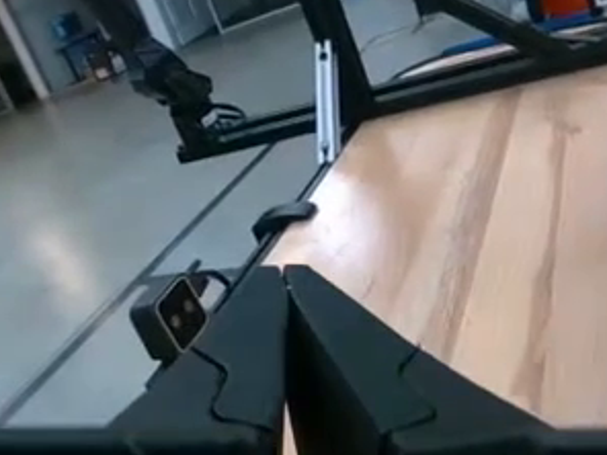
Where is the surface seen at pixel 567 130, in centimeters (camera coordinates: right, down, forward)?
(22.6, -8.6, 60.2)

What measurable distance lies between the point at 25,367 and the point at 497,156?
250.0cm

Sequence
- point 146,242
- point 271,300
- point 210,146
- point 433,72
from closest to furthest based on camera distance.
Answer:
point 271,300
point 433,72
point 210,146
point 146,242

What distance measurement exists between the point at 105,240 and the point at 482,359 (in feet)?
11.387

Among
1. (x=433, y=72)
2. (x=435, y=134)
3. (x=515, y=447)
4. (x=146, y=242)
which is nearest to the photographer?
(x=515, y=447)

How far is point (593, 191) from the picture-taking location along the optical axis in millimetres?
497

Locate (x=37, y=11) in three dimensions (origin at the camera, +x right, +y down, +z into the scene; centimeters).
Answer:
(-235.0, -191.6, 547.8)

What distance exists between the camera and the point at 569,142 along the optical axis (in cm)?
58.0

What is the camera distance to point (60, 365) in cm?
253.1

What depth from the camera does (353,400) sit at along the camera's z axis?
6.7cm

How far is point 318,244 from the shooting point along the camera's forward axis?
57.3cm

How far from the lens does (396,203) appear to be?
0.594m

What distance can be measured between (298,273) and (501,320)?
328mm

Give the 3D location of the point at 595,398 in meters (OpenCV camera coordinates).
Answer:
(0.134, 0.079, 0.334)

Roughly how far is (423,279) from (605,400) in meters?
0.157

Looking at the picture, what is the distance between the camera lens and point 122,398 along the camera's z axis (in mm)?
2186

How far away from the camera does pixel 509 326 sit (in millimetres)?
398

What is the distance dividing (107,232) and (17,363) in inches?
46.32

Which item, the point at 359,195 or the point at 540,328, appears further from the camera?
the point at 359,195

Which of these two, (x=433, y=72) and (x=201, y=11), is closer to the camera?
(x=433, y=72)

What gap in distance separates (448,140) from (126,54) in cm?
46.3

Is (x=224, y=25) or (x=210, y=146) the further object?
(x=224, y=25)

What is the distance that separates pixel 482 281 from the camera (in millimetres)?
445
